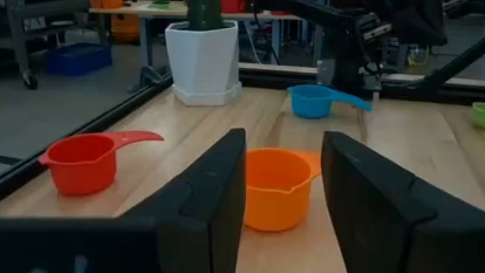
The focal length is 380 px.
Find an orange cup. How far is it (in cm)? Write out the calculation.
Pixel: (282, 169)
Edges: (281, 229), (284, 148)
Apparent size = sqrt((284 - 281)**2 + (229 - 148)**2) = 81 px
Physical size ~ 8.3 cm
Distance = focal length * physical size / apparent size = 380 * 8.3 / 81 = 38.9 cm
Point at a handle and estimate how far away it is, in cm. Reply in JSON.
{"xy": [340, 96], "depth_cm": 63.6}
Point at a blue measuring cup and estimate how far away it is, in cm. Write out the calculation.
Pixel: (312, 97)
Edges: (292, 101), (364, 101)
Apparent size = 364 - 292 = 72 px
Physical size ~ 12.1 cm
Distance = focal length * physical size / apparent size = 380 * 12.1 / 72 = 63.9 cm
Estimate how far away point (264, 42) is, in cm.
385.0
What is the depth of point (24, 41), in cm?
357.2
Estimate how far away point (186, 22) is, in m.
0.718
